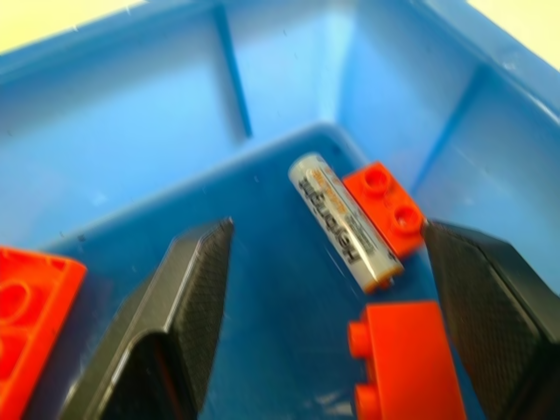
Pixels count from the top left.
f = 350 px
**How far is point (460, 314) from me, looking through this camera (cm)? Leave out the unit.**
8.1

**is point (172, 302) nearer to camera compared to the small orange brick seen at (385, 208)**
yes

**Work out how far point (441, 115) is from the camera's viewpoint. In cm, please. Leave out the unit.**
9.3

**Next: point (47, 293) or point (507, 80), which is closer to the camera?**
point (507, 80)

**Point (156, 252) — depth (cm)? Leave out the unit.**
12.3

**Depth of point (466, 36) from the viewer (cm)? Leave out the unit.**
7.8

